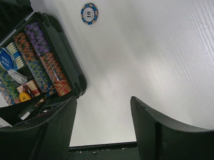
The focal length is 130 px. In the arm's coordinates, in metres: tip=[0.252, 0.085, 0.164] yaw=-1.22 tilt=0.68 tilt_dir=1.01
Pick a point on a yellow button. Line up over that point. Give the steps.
Yellow button: pixel (25, 97)
Where the gripper would land: (136, 68)
Gap right in the picture ≈ -0.283 m
Gap up in the picture ≈ -0.100 m
Picture right, in the arm's axes = (cos(yaw), sin(yaw)) = (cos(-1.22), sin(-1.22)) = (0.344, -0.939)
Picture up, in the arm's axes = (-sin(yaw), cos(yaw)) = (0.939, 0.344)
Move = gap right × picture right + gap up × picture up = -0.283 × (0.344, -0.939) + (-0.100) × (0.939, 0.344) = (-0.191, 0.231) m
New position = tip + move = (0.252, 0.085) + (-0.191, 0.231) = (0.061, 0.316) m
Length of the move = √((-0.191)² + 0.231²) = 0.300 m
Lined up to begin with (within 0.02 m)? 0.300 ≥ 0.02, so no
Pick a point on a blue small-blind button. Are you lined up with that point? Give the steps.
Blue small-blind button: pixel (5, 60)
Where the gripper would land: (136, 68)
Gap right in the picture ≈ -0.325 m
Gap up in the picture ≈ 0.001 m
Picture right, in the arm's axes = (cos(yaw), sin(yaw)) = (cos(-1.22), sin(-1.22)) = (0.344, -0.939)
Picture up, in the arm's axes = (-sin(yaw), cos(yaw)) = (0.939, 0.344)
Move = gap right × picture right + gap up × picture up = -0.325 × (0.344, -0.939) + 0.001 × (0.939, 0.344) = (-0.111, 0.306) m
New position = tip + move = (0.252, 0.085) + (-0.111, 0.306) = (0.141, 0.391) m
Length of the move = √((-0.111)² + 0.306²) = 0.326 m
Lined up (within 0.02 m)? 0.326 ≥ 0.02, so no
